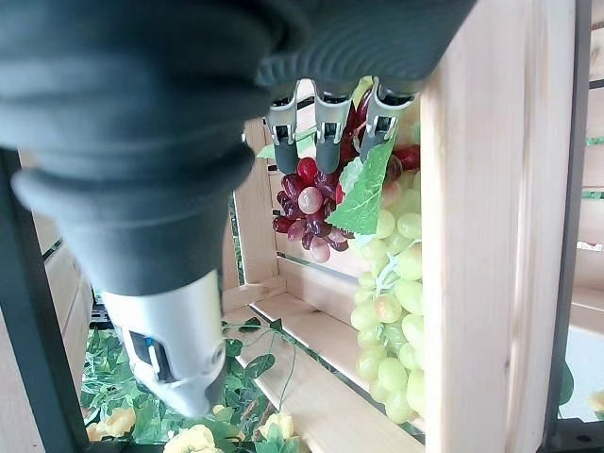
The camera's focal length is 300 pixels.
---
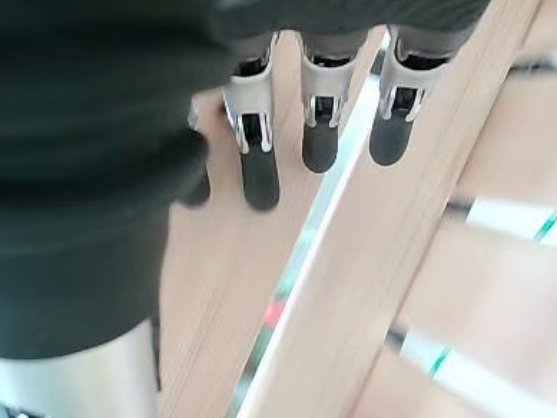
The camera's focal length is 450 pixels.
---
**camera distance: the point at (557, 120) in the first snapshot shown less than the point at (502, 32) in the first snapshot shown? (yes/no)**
No

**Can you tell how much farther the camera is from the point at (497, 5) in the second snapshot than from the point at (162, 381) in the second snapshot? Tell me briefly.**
Close to 6.2 cm.

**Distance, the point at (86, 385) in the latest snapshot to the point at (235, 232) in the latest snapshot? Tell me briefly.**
~11.5 cm

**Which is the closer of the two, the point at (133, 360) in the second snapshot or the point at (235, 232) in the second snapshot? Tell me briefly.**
The nearer one is the point at (133, 360) in the second snapshot.

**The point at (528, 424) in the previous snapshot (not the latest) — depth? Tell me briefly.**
It's about 15.3 cm away.

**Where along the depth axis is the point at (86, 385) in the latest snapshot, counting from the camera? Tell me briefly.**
The point at (86, 385) in the latest snapshot sits about 6.5 cm away.

